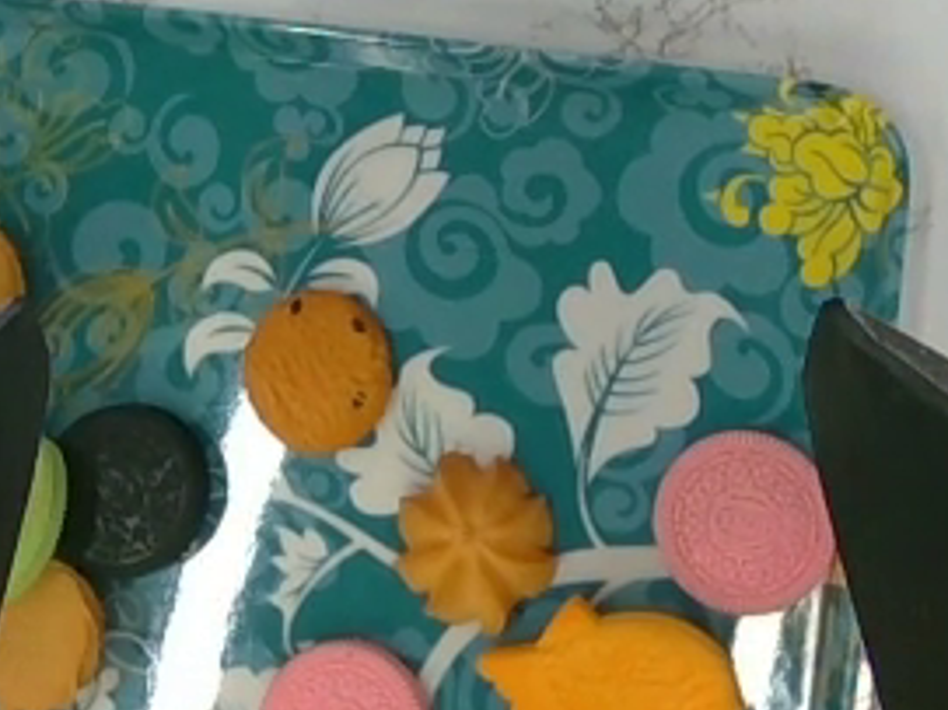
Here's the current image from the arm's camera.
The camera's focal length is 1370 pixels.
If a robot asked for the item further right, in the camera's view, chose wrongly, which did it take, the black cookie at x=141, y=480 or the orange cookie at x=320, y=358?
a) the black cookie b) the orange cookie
a)
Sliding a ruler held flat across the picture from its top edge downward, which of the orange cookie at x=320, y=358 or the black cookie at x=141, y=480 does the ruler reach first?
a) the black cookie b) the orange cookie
b)
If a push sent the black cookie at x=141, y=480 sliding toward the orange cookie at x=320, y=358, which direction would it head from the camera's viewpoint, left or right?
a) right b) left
a)
